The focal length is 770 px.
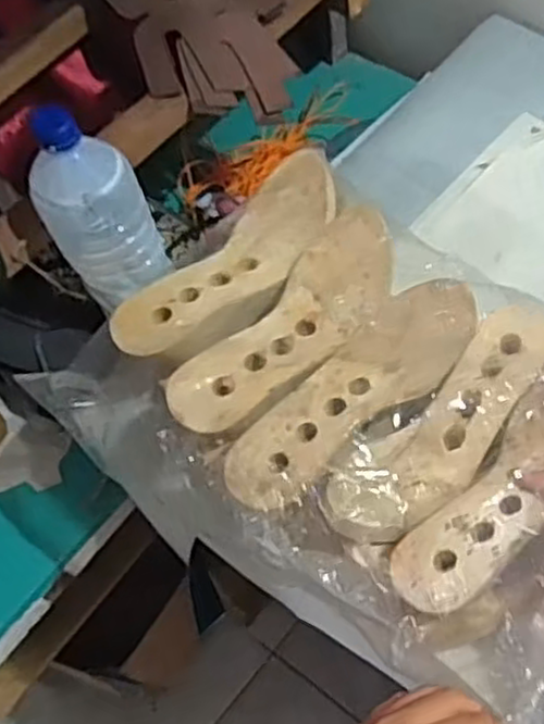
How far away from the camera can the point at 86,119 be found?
0.992 m

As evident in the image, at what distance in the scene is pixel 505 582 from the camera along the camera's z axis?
533mm

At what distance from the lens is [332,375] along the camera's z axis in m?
0.602

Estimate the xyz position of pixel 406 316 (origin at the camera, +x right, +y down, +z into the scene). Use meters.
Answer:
(0.107, -0.033, 0.600)

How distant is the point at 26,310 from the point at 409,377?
1.521 feet

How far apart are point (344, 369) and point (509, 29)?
55.0cm

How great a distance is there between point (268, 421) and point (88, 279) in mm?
292

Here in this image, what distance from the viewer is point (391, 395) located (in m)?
0.587

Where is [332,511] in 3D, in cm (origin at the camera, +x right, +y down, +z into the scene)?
(4.2, 10.3, 51.4)

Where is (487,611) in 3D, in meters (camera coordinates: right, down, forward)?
(0.158, 0.183, 0.528)

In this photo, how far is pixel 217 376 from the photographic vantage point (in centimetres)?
59.8

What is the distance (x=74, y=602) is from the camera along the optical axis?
3.954 ft

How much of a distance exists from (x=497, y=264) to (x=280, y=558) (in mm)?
393

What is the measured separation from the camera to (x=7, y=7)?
2.875 feet

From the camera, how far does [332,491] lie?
523 millimetres

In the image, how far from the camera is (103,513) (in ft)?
2.787
